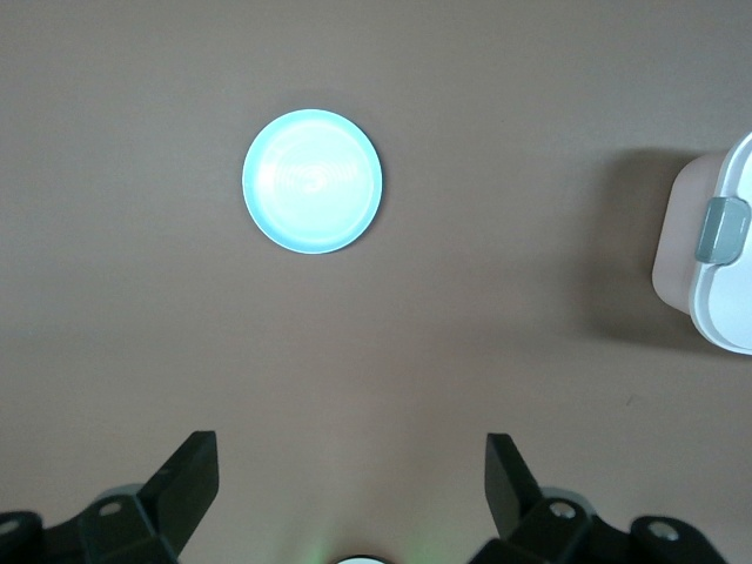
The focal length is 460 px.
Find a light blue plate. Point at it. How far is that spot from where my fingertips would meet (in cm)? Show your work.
Where the fingertips would meet: pixel (351, 459), depth ~ 16.4 cm
Light blue plate: pixel (311, 169), depth ~ 60.3 cm
Ahead = object depth - fingertip depth = 60.3 - 16.4 = 43.9 cm
Right of the fingertips ~ -7.9 cm
Down from the fingertips ~ -21.8 cm
Total distance = sqrt(ahead**2 + right**2 + down**2) = sqrt(43.9**2 + (-7.9)**2 + (-21.8)**2) = 49.6 cm
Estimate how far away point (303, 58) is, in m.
0.59
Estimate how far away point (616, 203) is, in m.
0.59
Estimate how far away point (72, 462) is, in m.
0.71
